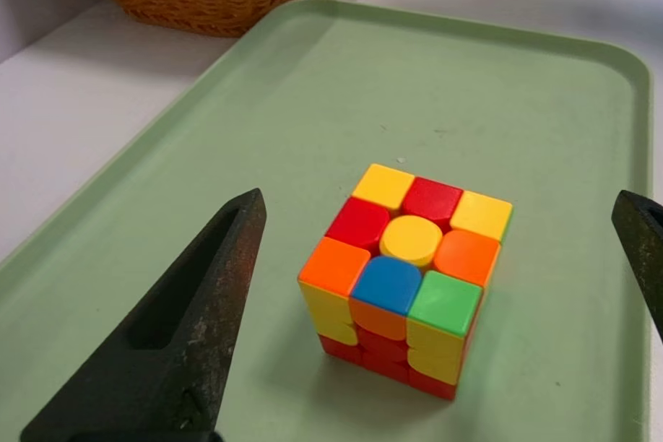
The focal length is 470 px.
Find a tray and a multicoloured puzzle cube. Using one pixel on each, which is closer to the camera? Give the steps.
Tray: at (301, 105), depth ≈ 28.7 cm
Multicoloured puzzle cube: at (406, 278), depth ≈ 14.4 cm
Depths: 14.4 < 28.7
Closer to the camera: multicoloured puzzle cube
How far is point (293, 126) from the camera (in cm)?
27.4
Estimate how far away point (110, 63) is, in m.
0.331
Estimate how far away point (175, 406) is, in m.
0.069
